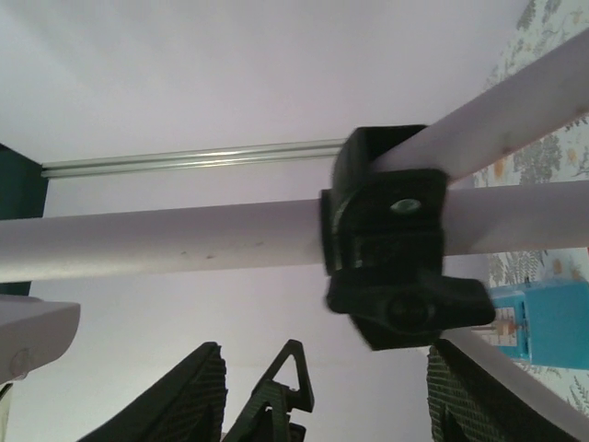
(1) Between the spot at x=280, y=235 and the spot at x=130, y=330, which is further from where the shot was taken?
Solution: It's the spot at x=130, y=330.
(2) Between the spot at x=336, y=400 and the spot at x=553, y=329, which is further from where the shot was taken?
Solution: It's the spot at x=336, y=400.
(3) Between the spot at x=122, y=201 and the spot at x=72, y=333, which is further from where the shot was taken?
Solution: It's the spot at x=122, y=201.
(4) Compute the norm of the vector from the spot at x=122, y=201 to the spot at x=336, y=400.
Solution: The distance is about 61.9 centimeters.
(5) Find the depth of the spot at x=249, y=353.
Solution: It's 77.2 centimeters away.
